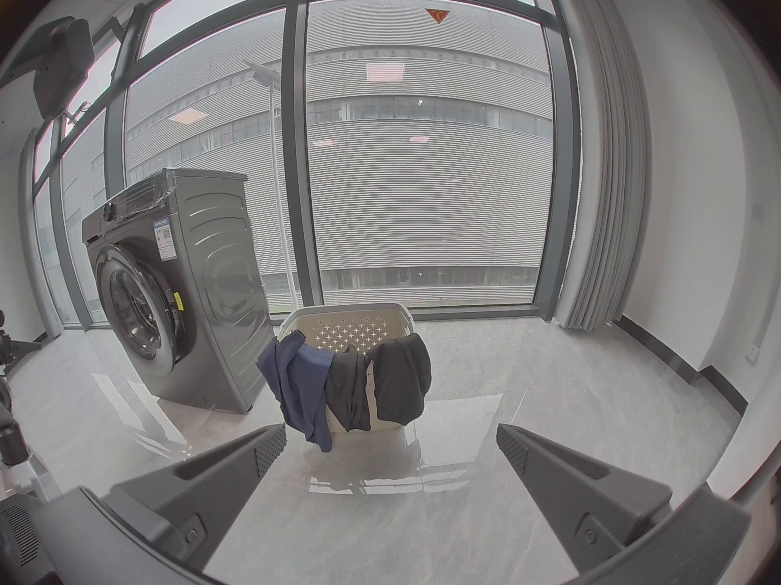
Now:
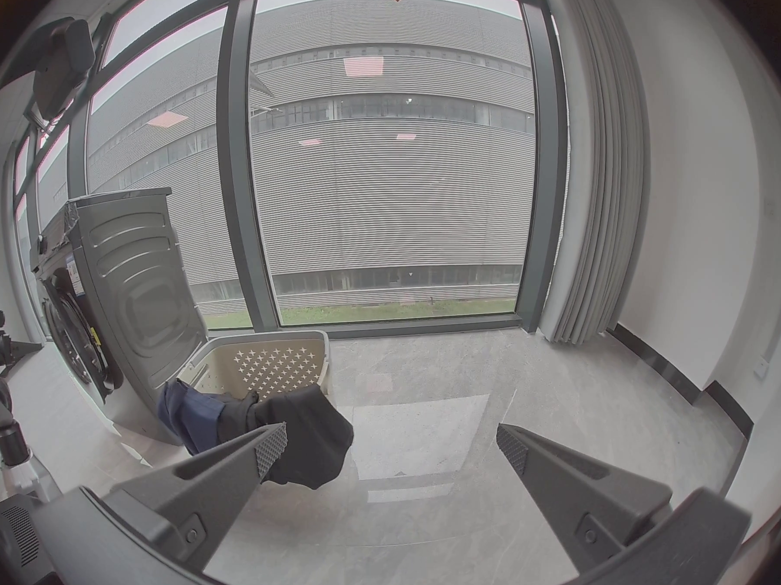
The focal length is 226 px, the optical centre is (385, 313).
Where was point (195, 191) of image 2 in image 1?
[251, 183]
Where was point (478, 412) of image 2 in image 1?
[510, 379]
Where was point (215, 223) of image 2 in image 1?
[270, 213]
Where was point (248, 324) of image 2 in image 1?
[294, 309]
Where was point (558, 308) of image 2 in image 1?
[571, 298]
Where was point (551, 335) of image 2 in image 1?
[565, 322]
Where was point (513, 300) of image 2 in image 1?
[531, 292]
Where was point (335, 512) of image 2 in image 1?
[408, 456]
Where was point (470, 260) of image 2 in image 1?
[496, 256]
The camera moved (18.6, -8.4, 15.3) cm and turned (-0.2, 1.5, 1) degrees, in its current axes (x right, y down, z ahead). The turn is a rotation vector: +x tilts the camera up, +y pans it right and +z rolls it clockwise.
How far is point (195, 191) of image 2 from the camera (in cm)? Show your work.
In image 1: (251, 183)
Lens distortion: too large to triangulate
Depth ≈ 83.1 cm
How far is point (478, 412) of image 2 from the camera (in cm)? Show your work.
In image 1: (510, 379)
Lens distortion: too large to triangulate
Depth ≈ 72.7 cm
